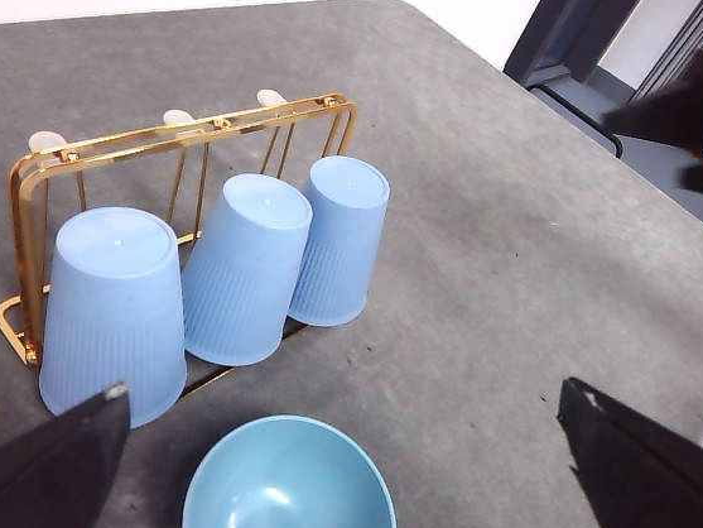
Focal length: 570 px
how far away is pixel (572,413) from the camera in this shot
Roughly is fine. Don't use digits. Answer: Eleven centimetres
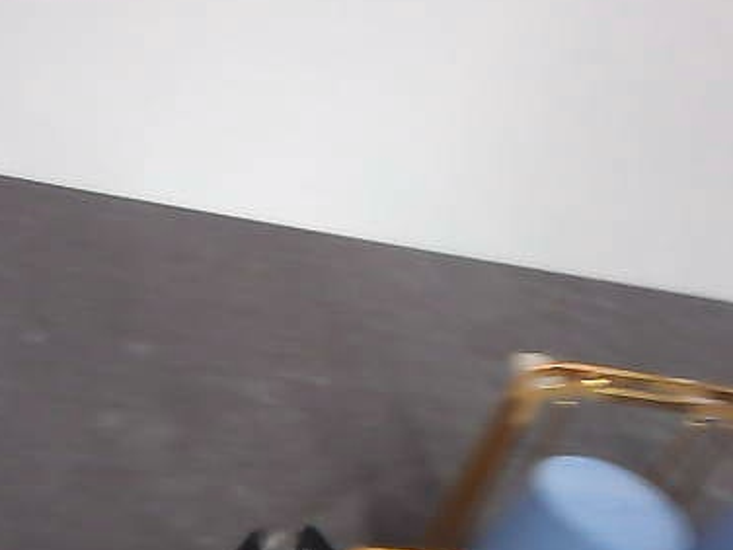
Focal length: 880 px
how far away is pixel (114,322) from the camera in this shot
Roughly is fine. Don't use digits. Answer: Fifty centimetres
